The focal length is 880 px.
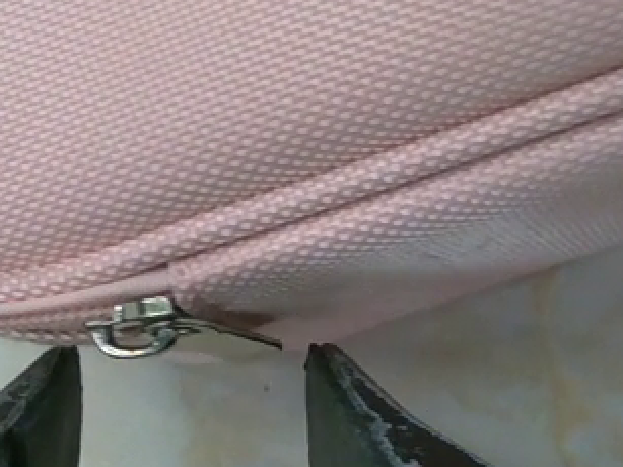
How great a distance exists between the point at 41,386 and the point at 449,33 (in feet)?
0.234

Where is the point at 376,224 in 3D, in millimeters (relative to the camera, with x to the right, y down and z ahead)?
(7, -1, 103)

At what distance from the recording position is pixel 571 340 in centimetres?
18.5

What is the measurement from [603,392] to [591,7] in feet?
0.352

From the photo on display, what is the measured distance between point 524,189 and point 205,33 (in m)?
0.041

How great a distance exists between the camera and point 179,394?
0.653ft

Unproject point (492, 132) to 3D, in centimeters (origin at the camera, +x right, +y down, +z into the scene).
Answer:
(1.9, -1.1, 9.9)

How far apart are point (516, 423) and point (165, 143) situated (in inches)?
4.40

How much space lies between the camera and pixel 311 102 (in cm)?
10.1

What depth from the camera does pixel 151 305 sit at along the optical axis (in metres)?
0.108

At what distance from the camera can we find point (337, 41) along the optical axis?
10.0 centimetres

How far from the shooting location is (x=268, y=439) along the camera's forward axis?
0.194 m

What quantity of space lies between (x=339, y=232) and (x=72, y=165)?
3.4 centimetres

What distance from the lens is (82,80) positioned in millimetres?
107

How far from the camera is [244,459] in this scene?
194 mm

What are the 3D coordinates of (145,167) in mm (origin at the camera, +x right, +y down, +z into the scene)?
(-20, -8, 104)

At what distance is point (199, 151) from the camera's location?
0.338ft
